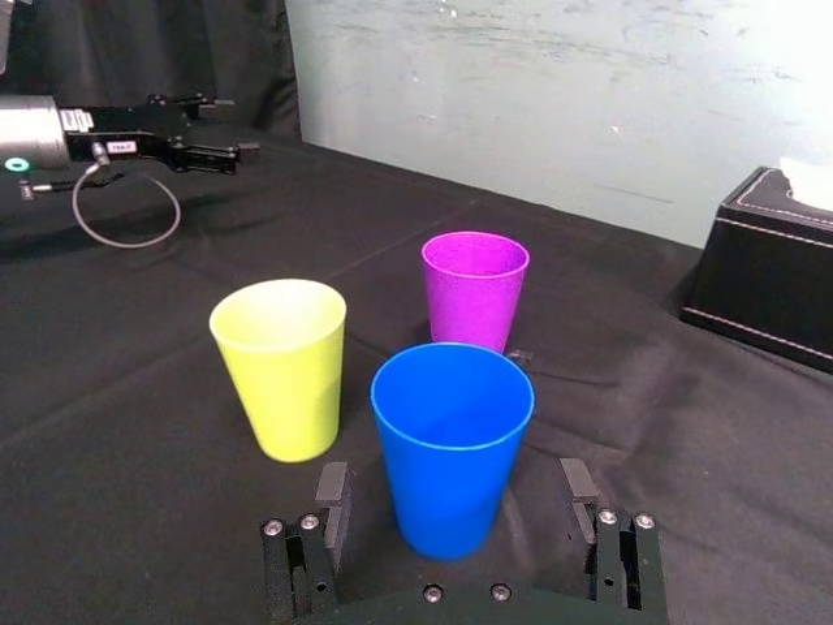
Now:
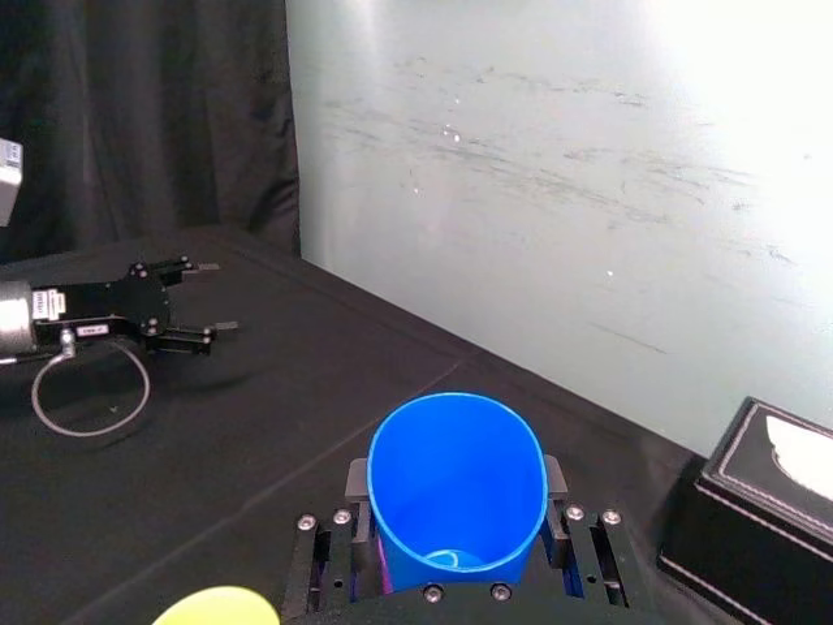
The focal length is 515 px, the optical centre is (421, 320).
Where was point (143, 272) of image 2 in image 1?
[162, 101]
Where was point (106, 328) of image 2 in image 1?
[134, 146]
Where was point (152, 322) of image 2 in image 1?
[178, 138]
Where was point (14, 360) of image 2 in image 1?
[51, 186]
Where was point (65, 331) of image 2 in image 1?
[96, 144]
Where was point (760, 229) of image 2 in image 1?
[766, 51]
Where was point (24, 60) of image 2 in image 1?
out of view
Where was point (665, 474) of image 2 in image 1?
[682, 264]
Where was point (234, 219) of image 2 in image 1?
[236, 122]
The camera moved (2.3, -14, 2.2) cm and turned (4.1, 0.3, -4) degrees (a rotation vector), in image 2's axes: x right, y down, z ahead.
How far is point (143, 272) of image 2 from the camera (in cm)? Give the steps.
Match in image 1: (162, 101)
Lens distortion: small
Corrected for the turn = (162, 101) rotated by (-4.1, -0.3, 4) degrees = (180, 126)
Parallax in y = 126 − 272 = -146 px
Pixels from centre = 126 − 320 = -194 px
Depth = (focal length × move down − pixels from centre × move ahead) ÷ parallax = (515 × (-14) − (-194) × 2.2) ÷ (-146) = (-7210 − (-426.8)) ÷ (-146) = -6783.2 ÷ (-146) = 46.5 cm
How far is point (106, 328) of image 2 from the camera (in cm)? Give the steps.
Match in image 1: (134, 146)
Lens distortion: small
Corrected for the turn = (134, 146) rotated by (-4.1, -0.3, 4) degrees = (148, 167)
Parallax in y = 167 − 328 = -161 px
Pixels from centre = 167 − 320 = -153 px
Depth = (focal length × move down − pixels from centre × move ahead) ÷ parallax = (515 × (-14) − (-153) × 2.2) ÷ (-161) = (-7210 − (-336.6)) ÷ (-161) = -6873.4 ÷ (-161) = 42.7 cm
